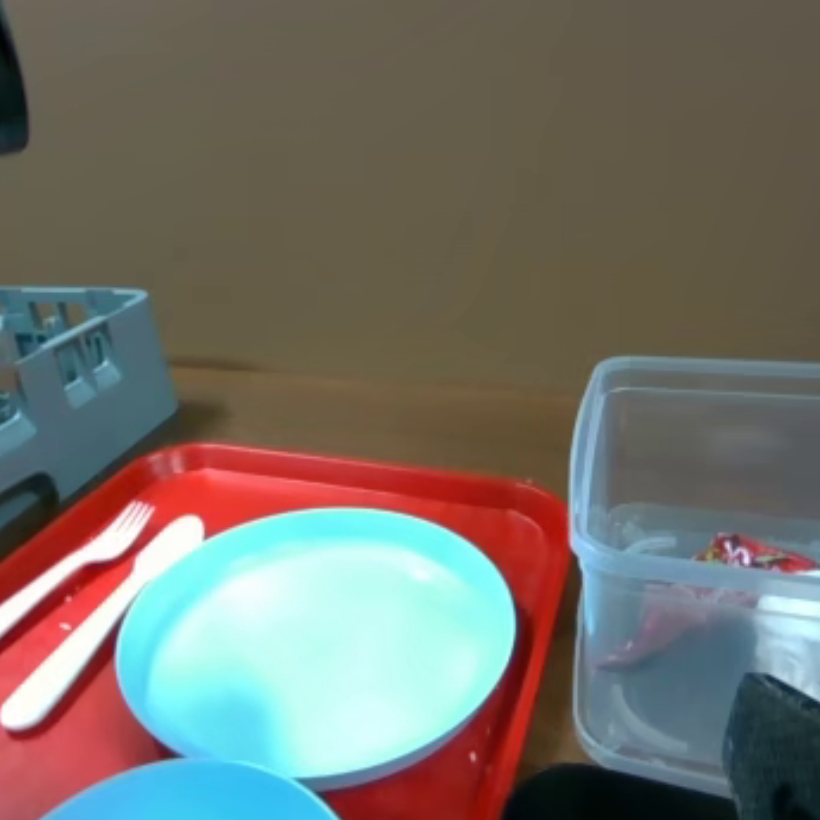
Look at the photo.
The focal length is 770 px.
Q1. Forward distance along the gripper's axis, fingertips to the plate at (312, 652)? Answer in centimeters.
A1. It's 21.4cm.

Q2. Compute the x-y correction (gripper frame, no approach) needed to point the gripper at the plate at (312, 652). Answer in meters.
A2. You'd move 0.022m left and 0.177m down.

